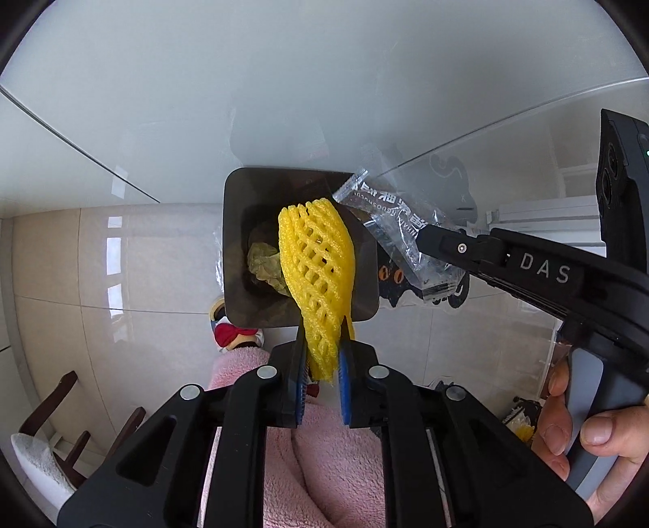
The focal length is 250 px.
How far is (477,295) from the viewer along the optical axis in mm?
917

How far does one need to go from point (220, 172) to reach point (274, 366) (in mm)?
309

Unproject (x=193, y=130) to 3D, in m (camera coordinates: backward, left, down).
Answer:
(-0.182, 0.120, -0.119)

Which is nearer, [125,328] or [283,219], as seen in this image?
[283,219]

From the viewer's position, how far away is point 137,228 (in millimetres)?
518

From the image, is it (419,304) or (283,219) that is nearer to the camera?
(283,219)

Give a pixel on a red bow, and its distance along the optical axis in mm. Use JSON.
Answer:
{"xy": [231, 337], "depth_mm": 557}

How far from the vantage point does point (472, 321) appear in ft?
3.004

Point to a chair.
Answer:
[48, 405]

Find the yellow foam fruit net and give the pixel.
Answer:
[316, 260]

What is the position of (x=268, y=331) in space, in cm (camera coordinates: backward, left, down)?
(-63.9, 15.0, 18.6)

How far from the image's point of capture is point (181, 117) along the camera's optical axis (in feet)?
0.507

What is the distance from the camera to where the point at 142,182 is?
0.313 metres

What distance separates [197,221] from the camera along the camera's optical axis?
57.2 cm

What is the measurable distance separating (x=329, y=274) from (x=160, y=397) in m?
0.774

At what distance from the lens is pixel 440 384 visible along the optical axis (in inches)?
34.33

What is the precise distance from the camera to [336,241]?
0.110 metres

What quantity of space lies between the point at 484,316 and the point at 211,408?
118.1 cm

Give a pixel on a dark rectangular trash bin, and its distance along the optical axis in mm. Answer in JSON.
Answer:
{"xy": [235, 243], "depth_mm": 294}

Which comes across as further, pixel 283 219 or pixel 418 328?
pixel 418 328

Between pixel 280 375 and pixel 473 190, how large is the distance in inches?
15.90
